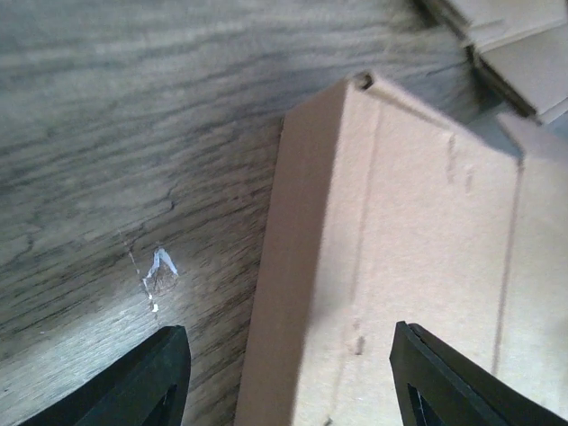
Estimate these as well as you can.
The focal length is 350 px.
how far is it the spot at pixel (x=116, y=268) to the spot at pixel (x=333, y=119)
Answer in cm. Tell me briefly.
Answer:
Around 8.9 centimeters.
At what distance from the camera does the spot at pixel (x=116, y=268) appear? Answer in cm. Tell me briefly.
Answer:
Around 12.1 centimeters.
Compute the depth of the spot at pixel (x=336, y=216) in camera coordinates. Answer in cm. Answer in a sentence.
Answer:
The camera is 11.0 centimeters from the spot at pixel (x=336, y=216).
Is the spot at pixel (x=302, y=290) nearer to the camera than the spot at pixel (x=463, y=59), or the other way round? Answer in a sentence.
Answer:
It looks like the spot at pixel (x=302, y=290) is nearer.
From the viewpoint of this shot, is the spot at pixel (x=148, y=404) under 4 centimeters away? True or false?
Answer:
false
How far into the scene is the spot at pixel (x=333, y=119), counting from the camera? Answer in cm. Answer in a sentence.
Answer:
The spot at pixel (x=333, y=119) sits about 11.6 centimeters away.
